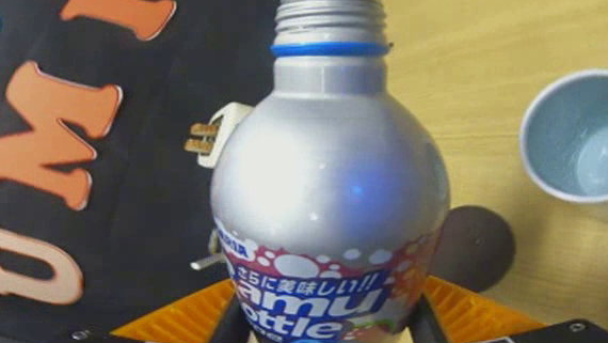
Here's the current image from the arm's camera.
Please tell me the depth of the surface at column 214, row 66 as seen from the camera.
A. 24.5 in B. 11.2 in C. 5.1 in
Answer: A. 24.5 in
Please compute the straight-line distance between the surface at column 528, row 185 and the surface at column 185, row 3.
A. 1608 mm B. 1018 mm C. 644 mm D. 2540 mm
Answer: C. 644 mm
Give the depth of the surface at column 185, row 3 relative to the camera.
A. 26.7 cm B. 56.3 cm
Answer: B. 56.3 cm
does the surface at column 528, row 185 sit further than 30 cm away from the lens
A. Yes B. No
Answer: B. No
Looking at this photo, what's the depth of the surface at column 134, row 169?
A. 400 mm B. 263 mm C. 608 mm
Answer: C. 608 mm
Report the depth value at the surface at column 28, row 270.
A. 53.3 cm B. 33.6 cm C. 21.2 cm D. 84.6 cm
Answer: A. 53.3 cm
